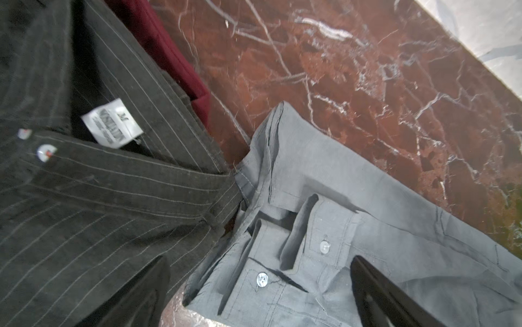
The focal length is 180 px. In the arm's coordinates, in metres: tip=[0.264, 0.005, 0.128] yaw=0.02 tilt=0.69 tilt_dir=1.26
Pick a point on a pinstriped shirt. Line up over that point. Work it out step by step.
Pinstriped shirt: pixel (100, 209)
Where the gripper would land: (233, 234)
Offset right in the image: about -0.092 m
Offset up in the image: about 0.028 m
Image right, in the arm's axes = (cos(yaw), sin(yaw)) = (cos(0.02), sin(0.02)) = (1.000, 0.020)
Image up, in the arm's axes = (-sin(yaw), cos(yaw)) = (-0.020, 1.000)
Move = offset right * image right + offset up * image up = -0.092 * (1.000, 0.020) + 0.028 * (-0.020, 1.000) = (-0.093, 0.026) m
Goal = tip + move = (0.264, 0.005) + (-0.093, 0.026) = (0.171, 0.031) m
Distance to move = sqrt((-0.093)^2 + 0.026^2) = 0.097 m
Lined up already (within 0.02 m)? 0.097 >= 0.02, so no
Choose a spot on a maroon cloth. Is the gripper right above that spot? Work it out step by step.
Maroon cloth: pixel (134, 12)
Where the gripper would land: (233, 234)
Offset right in the image: about -0.103 m
Offset up in the image: about 0.203 m
Image right, in the arm's axes = (cos(yaw), sin(yaw)) = (cos(0.02), sin(0.02)) = (1.000, 0.020)
Image up, in the arm's axes = (-sin(yaw), cos(yaw)) = (-0.020, 1.000)
Move = offset right * image right + offset up * image up = -0.103 * (1.000, 0.020) + 0.203 * (-0.020, 1.000) = (-0.107, 0.201) m
Goal = tip + move = (0.264, 0.005) + (-0.107, 0.201) = (0.157, 0.206) m
Distance to move = sqrt((-0.107)^2 + 0.201^2) = 0.228 m
Lined up (within 0.02 m)? 0.228 >= 0.02, so no
